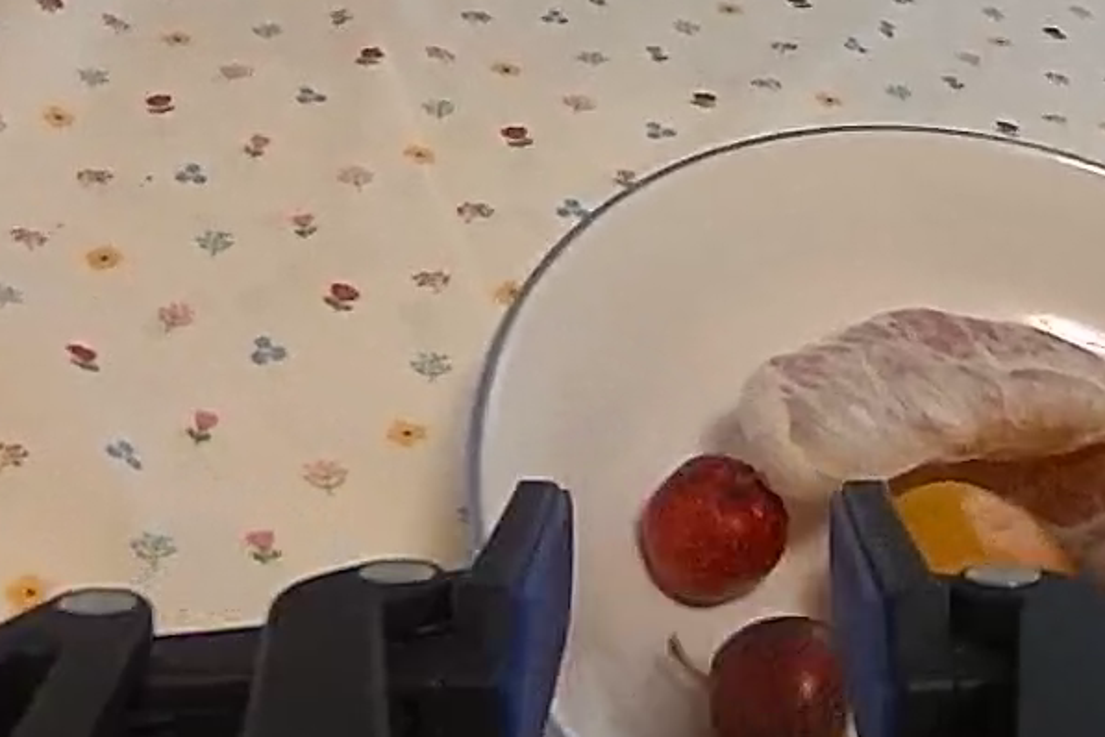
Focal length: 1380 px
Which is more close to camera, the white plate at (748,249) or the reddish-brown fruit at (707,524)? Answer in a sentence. Out of the white plate at (748,249) and the reddish-brown fruit at (707,524), closest to the camera is the reddish-brown fruit.
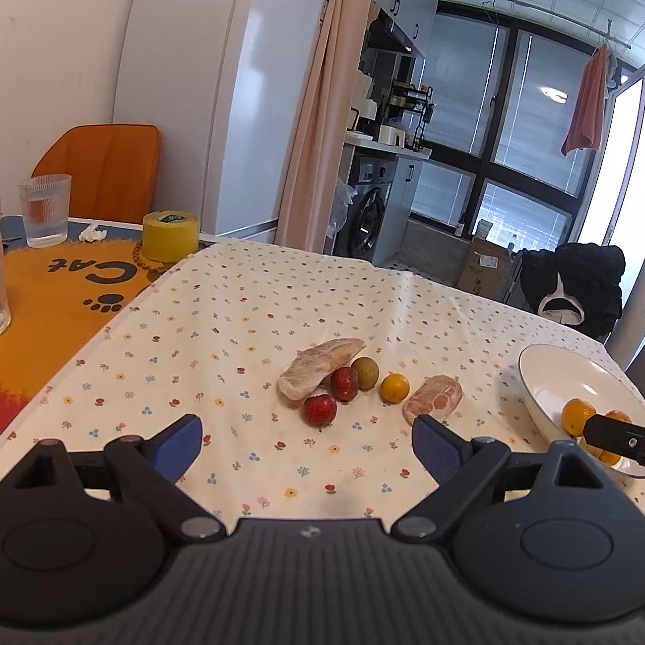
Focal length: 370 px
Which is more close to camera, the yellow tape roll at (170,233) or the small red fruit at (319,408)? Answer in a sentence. Out of the yellow tape roll at (170,233) and the small red fruit at (319,408), closest to the camera is the small red fruit.
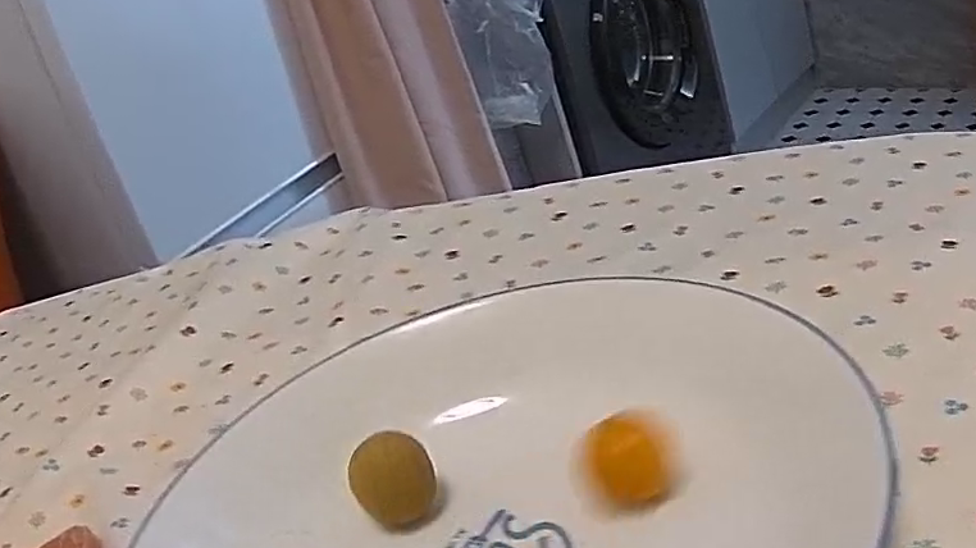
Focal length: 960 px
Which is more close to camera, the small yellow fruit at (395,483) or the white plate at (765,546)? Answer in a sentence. Out of the small yellow fruit at (395,483) and the white plate at (765,546), closest to the camera is the white plate.
